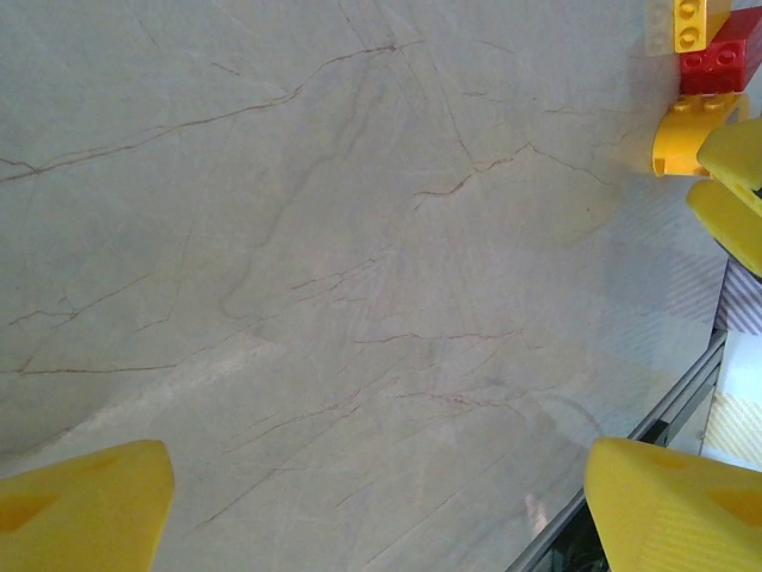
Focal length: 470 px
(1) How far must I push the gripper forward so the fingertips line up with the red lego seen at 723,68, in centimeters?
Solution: Roughly 23.1 cm.
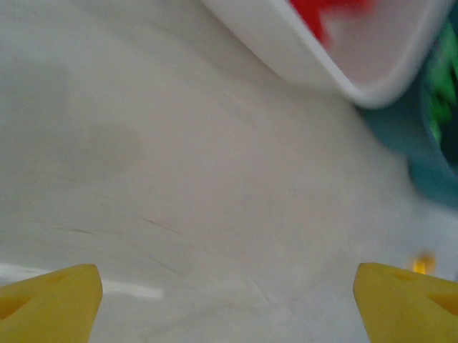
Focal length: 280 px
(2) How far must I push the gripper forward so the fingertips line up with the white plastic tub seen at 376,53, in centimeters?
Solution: Roughly 12.5 cm.
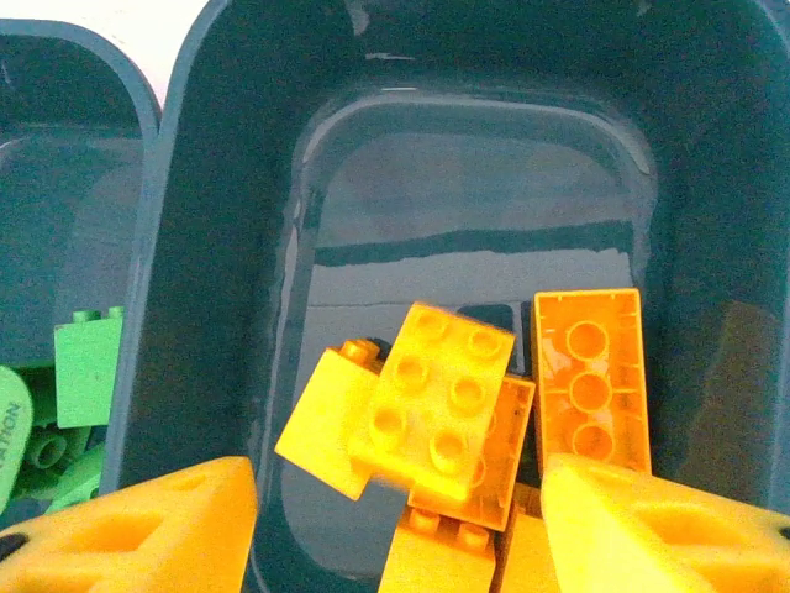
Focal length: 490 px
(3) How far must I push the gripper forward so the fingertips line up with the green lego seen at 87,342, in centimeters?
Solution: Roughly 8.2 cm.
